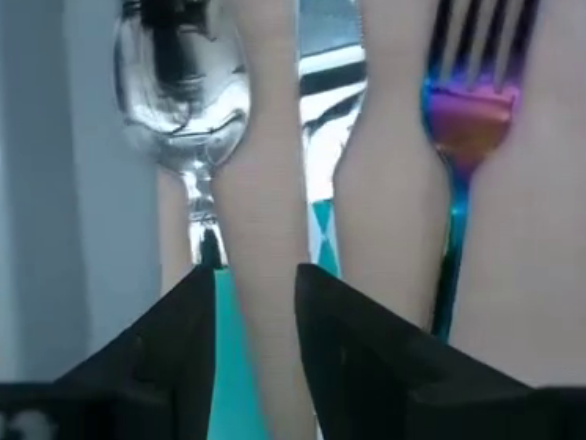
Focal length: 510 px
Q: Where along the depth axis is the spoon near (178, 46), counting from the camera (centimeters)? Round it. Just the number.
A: 14
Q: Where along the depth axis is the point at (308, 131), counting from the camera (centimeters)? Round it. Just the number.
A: 15
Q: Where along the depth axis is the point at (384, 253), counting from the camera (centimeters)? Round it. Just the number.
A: 15
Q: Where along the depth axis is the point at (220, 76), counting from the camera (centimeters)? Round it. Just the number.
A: 14
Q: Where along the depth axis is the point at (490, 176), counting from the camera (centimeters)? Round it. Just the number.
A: 15
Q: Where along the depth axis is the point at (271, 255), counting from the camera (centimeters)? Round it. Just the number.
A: 15
